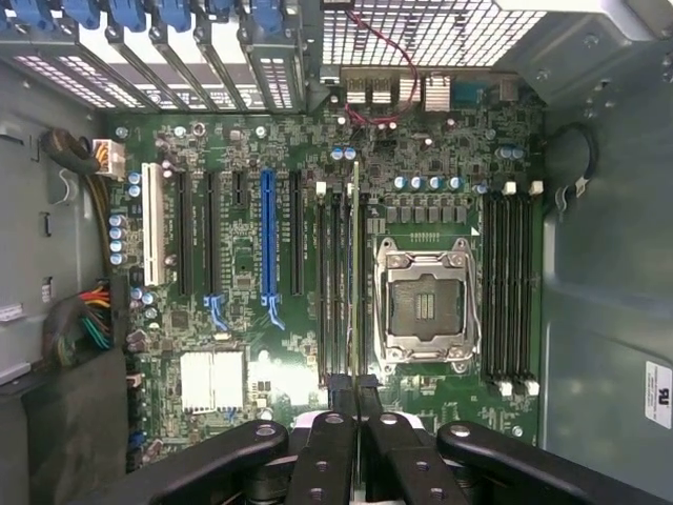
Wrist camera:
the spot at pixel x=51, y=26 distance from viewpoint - 18.7 cm.
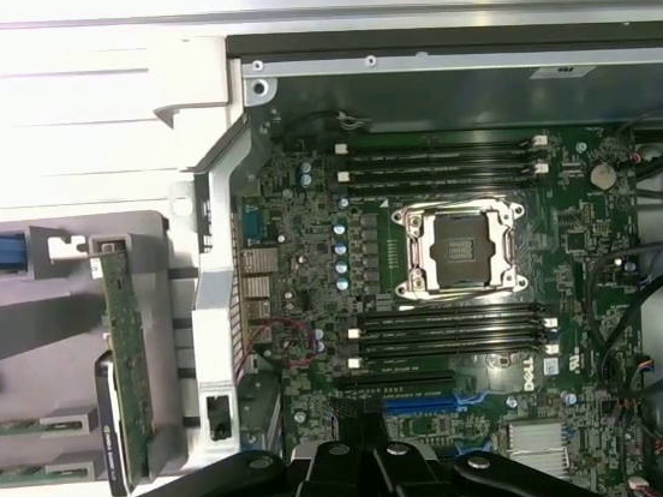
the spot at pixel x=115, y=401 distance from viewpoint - 29.4 cm.
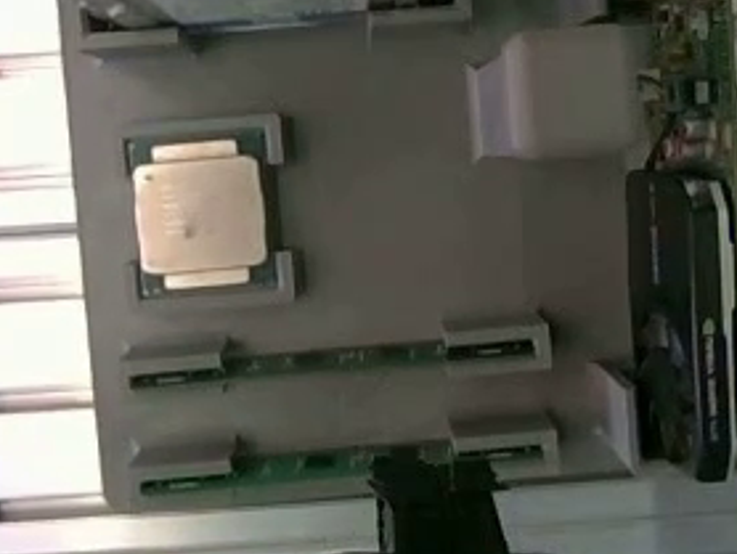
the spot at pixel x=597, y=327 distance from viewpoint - 37.4 cm.
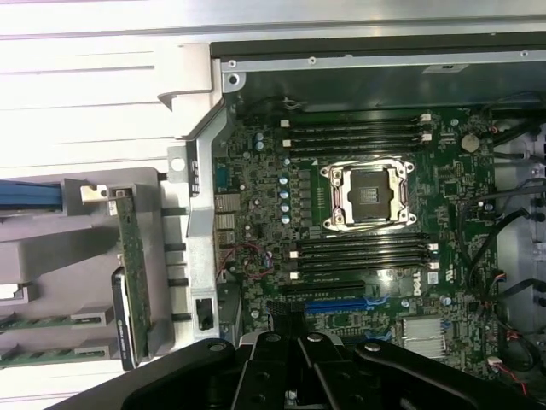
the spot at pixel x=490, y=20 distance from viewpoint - 37.9 cm.
